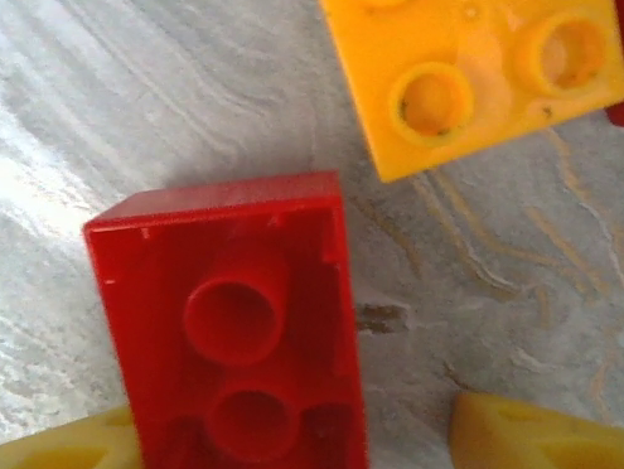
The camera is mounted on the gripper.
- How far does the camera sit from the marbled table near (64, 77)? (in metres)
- 0.076 metres from the camera.
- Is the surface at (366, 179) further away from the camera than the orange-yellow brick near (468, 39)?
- yes
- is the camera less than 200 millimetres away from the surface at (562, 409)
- yes
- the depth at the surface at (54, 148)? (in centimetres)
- Roughly 8.0 centimetres.
